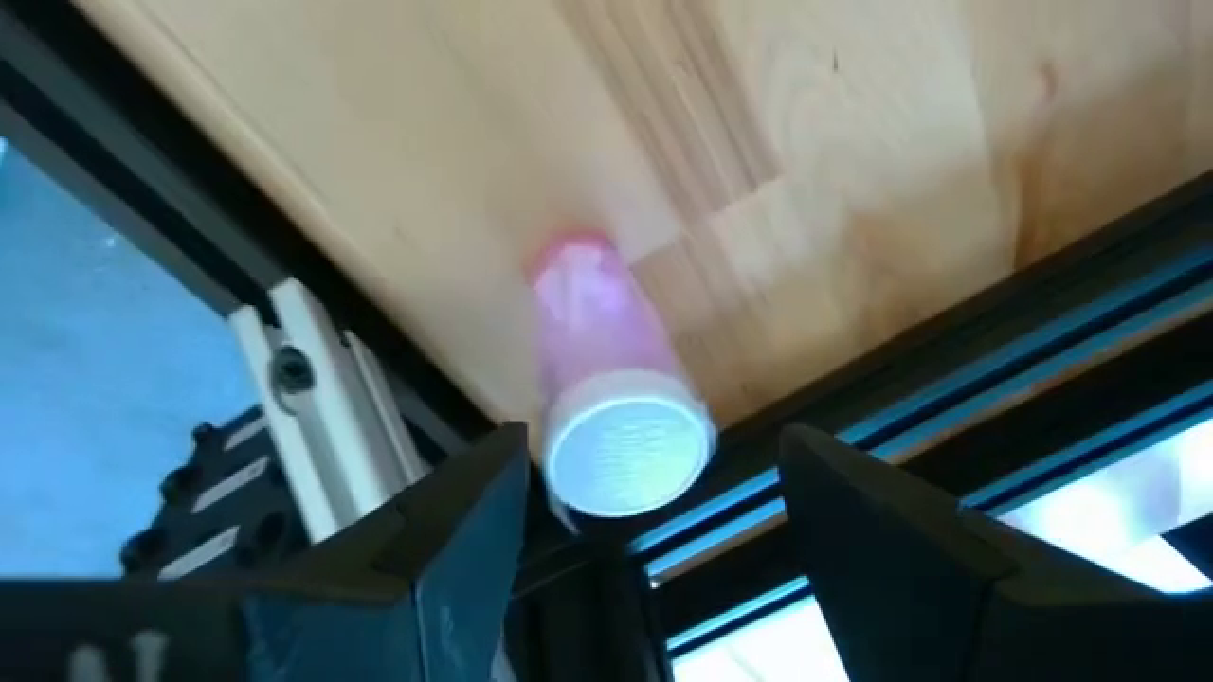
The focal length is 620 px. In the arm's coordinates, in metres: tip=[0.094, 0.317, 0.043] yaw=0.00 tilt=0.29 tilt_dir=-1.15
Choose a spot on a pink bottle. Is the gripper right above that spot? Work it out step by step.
Pink bottle: pixel (630, 423)
Where the gripper would land: (665, 445)
Error right in the image ≈ -0.008 m
Error up in the image ≈ 0.015 m
Image right, in the arm's axes = (cos(yaw), sin(yaw)) = (cos(0.00), sin(0.00)) = (1.000, 0.000)
Image up, in the arm's axes = (-sin(yaw), cos(yaw)) = (0.000, 1.000)
Move = error right × image right + error up × image up = -0.008 × (1.000, 0.000) + 0.015 × (0.000, 1.000) = (-0.008, 0.015) m
New position = tip + move = (0.094, 0.317) + (-0.008, 0.015) = (0.086, 0.332) m
Distance to move = √((-0.008)² + 0.015²) = 0.017 m
Lined up (within 0.02 m)? 0.017 < 0.02, so yes
